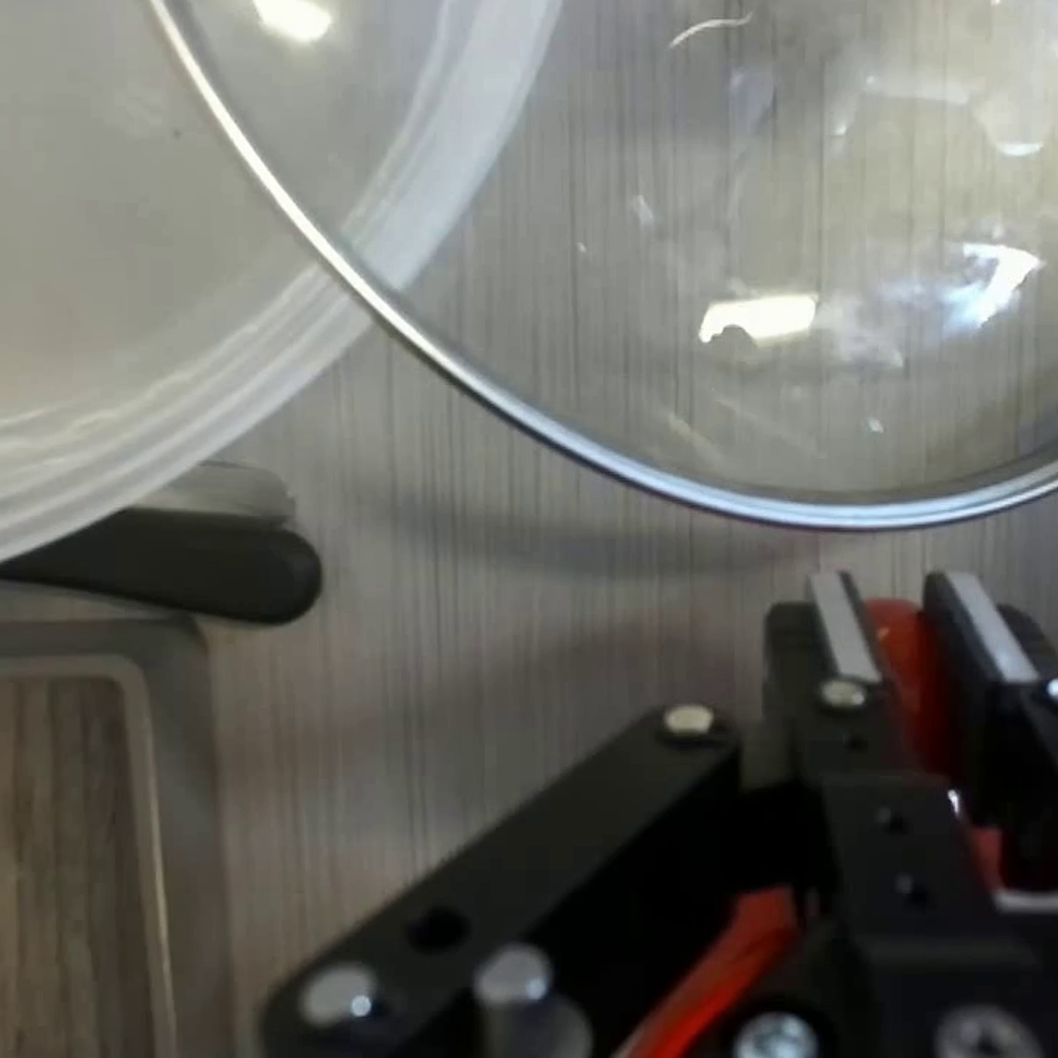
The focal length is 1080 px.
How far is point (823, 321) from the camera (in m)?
0.233
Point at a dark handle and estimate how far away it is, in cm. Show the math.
Position in the image: (224, 567)
Opposite edges: (147, 605), (163, 512)
Span in pixels = sqrt((163 - 147)^2 + (605 - 512)^2) = 94 px
Actual span ≈ 1.9 cm
Depth = focal length * actual span / span in pixels = 1080 * 1.9 / 94 = 21.8 cm
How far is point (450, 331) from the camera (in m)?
0.228
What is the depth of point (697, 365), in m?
0.232
